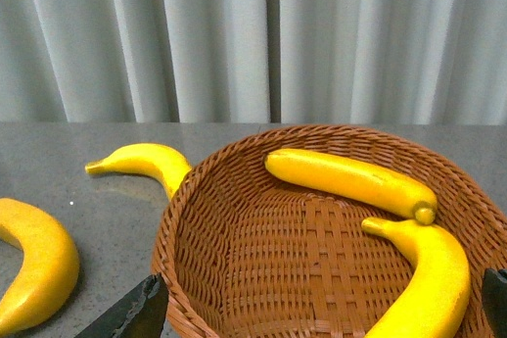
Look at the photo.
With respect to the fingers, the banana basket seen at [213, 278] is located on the left.
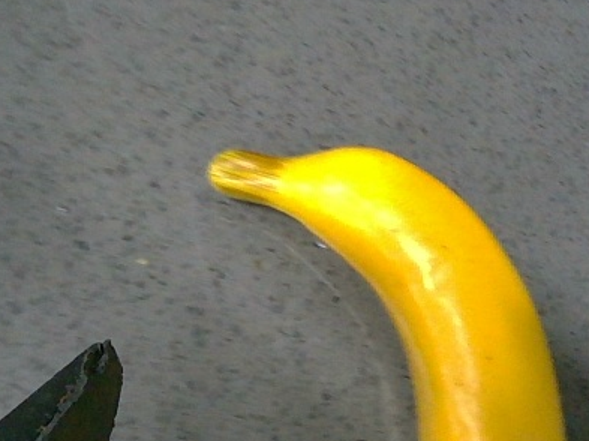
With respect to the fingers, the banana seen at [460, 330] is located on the right.
